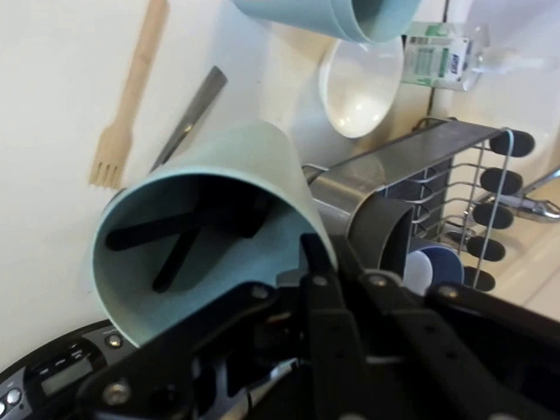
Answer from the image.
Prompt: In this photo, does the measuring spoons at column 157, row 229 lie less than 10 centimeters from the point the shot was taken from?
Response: nope

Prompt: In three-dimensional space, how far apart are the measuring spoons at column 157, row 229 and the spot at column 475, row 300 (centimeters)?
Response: ~11.5 centimeters

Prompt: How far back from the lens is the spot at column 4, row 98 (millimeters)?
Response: ~278 millimeters

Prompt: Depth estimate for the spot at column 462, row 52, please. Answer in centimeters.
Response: ~48.8 centimeters

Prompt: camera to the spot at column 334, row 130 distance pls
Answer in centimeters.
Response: ~52.3 centimeters

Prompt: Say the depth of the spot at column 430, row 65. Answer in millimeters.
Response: ~516 millimeters

